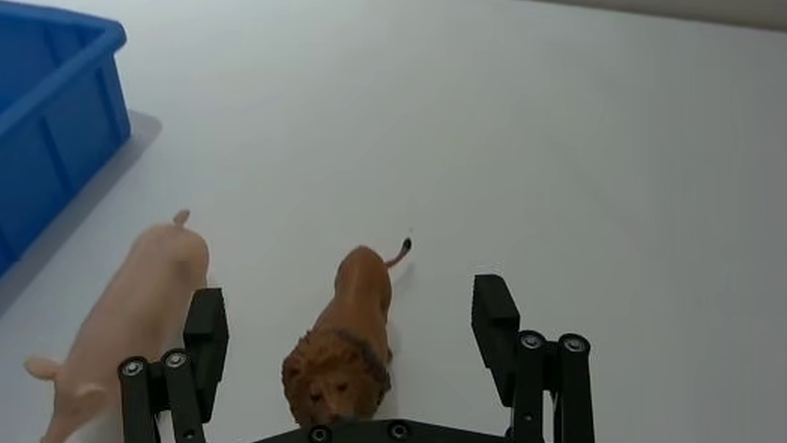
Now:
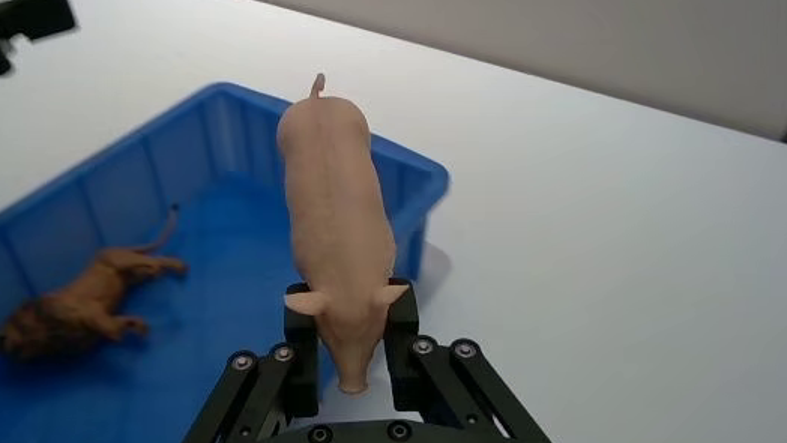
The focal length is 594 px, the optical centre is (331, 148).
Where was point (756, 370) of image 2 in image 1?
[420, 152]
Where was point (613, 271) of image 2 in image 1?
[310, 104]
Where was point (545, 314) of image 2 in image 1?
[247, 148]
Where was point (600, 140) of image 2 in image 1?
[308, 9]
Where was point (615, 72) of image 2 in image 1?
out of view
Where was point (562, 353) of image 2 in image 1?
[260, 174]
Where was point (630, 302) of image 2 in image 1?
[322, 125]
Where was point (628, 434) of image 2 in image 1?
[312, 221]
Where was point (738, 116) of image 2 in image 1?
out of view
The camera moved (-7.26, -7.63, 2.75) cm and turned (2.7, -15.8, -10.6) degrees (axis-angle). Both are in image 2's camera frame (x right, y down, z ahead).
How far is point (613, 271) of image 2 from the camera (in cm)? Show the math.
Same point in image 1: (310, 104)
Lens distortion: small
With the camera's turn undone = (310, 104) rotated by (-2.7, 15.8, 10.6) degrees = (482, 143)
Shift in x = 482 − 613 = -131 px
Pixels from centre = 482 − 331 = 151 px
Depth = (focal length × move right − pixels from centre × move ahead) ÷ shift = (594 × (-7.26) − 151 × 2.75) ÷ (-131) = (-4312.44 − 415.25) ÷ (-131) = -4727.69 ÷ (-131) = 36.1 cm
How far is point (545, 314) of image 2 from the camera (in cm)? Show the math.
Same point in image 1: (247, 148)
Lens distortion: small
With the camera's turn undone = (247, 148) rotated by (-2.7, 15.8, 10.6) degrees = (410, 176)
Shift in y = 176 − 314 = -138 px
Pixels from centre = 176 − 148 = 28 px
Depth = (focal length × move down − pixels from centre × move ahead) ÷ shift = (594 × (-7.63) − 28 × 2.75) ÷ (-138) = (-4532.22 − 77) ÷ (-138) = -4609.22 ÷ (-138) = 33.4 cm
